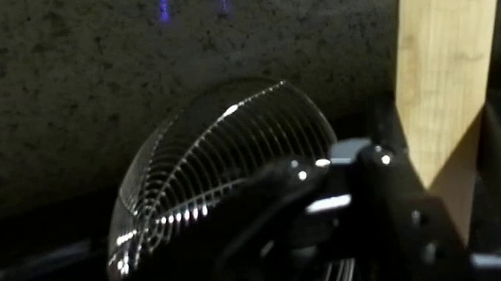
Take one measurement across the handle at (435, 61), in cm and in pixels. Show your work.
True size: about 2.4 cm
Edge pixels: (396, 57), (488, 67)
Size in the image = sqrt((488 - 396)^2 + (67 - 57)^2) = 93 px
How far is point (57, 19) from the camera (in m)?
0.35
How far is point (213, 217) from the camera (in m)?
0.10
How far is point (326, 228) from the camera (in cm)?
12.0
